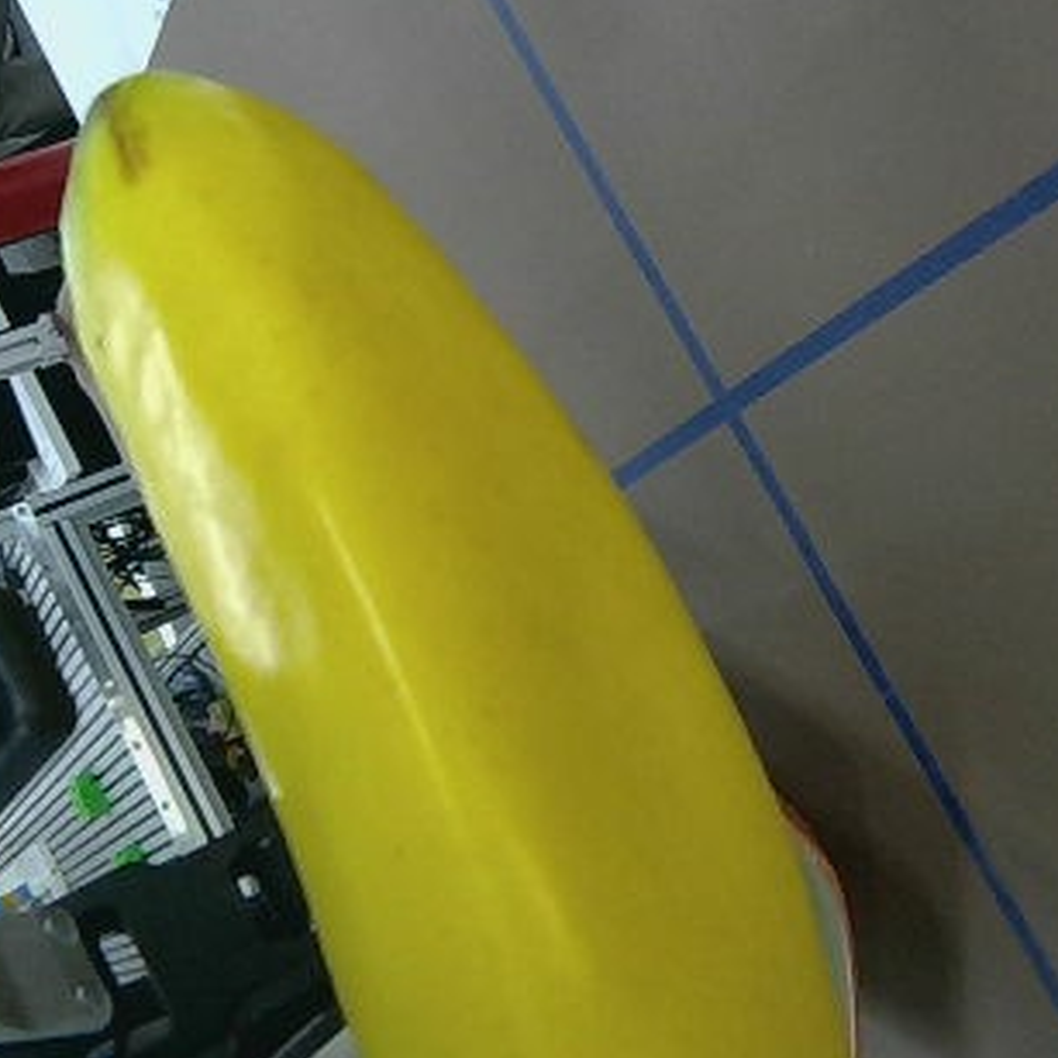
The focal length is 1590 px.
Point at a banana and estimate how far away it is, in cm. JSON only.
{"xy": [525, 804], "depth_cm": 13.4}
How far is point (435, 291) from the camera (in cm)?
16.1
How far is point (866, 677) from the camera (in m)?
0.67
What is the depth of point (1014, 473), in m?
0.56
